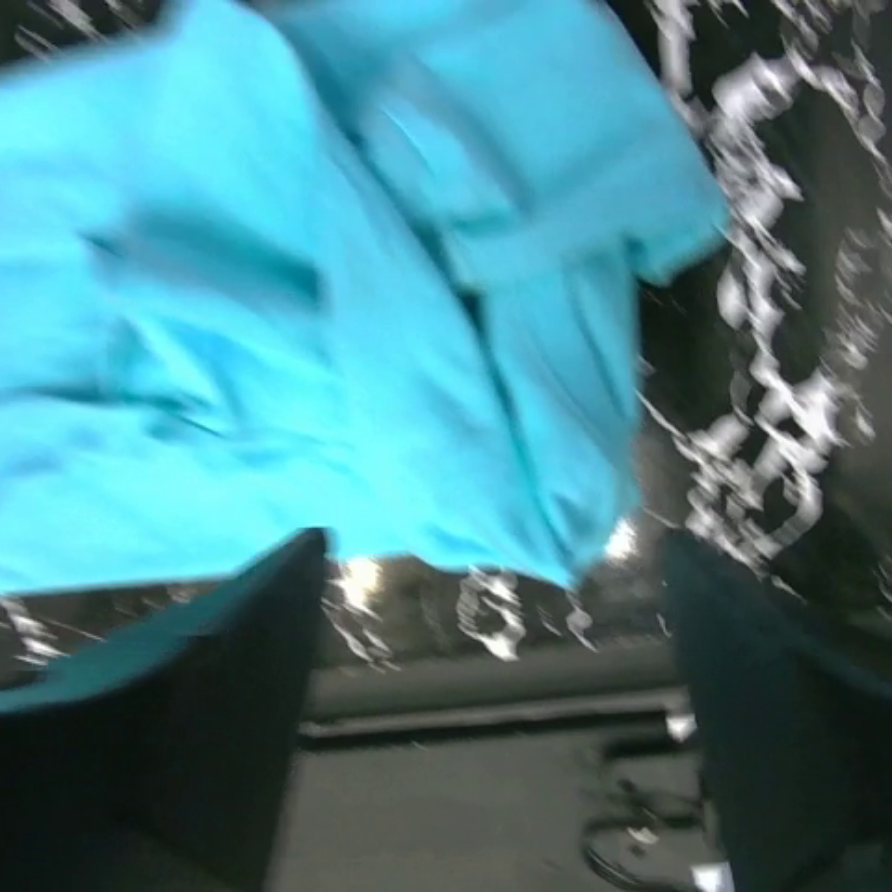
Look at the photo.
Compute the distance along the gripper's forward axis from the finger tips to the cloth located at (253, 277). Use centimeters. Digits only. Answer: 11.8
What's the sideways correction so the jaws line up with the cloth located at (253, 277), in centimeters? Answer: left by 8.0
